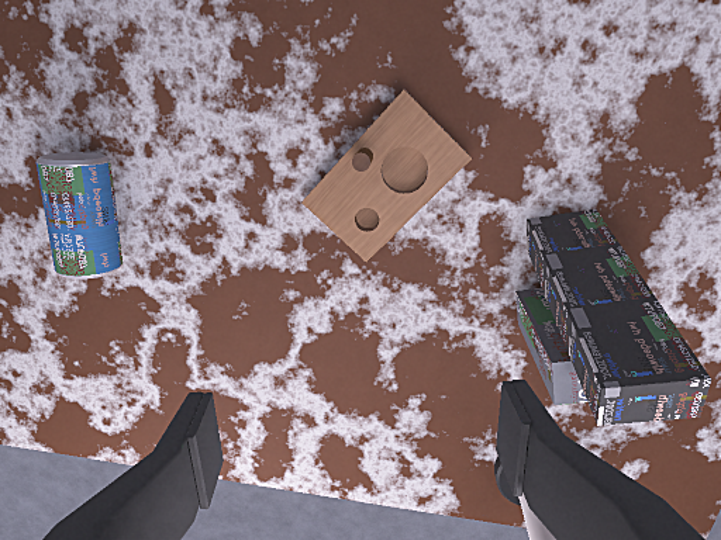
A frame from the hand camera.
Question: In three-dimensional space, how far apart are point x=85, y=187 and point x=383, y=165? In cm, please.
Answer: about 29 cm

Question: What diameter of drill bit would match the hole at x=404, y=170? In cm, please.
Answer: about 5 cm

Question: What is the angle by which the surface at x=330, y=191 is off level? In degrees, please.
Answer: about 0°

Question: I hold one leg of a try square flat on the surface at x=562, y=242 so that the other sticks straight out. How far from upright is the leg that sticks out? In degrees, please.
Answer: about 74°

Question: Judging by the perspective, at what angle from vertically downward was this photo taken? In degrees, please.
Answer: about 21°

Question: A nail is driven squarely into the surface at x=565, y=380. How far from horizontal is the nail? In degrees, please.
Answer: about 90°

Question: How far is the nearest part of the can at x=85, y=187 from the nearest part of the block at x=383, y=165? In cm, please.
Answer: about 20 cm

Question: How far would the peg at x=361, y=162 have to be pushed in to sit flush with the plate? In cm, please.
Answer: about 4 cm

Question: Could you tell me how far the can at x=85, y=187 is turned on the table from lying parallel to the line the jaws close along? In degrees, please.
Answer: about 86°

